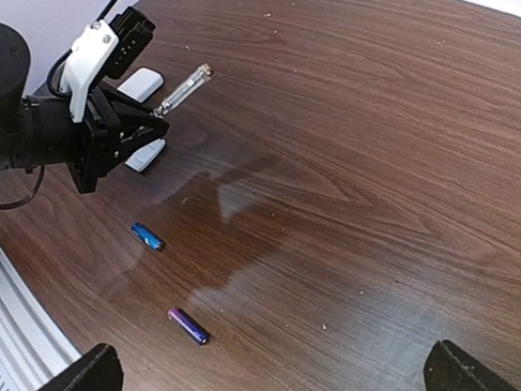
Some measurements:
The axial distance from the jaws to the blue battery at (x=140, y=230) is 24.0 cm.
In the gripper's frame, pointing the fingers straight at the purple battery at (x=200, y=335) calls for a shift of 5.9 cm left and 15.0 cm down.
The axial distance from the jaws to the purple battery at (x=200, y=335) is 14.3 cm.
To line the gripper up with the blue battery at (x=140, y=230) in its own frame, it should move 13.4 cm left and 10.8 cm down.
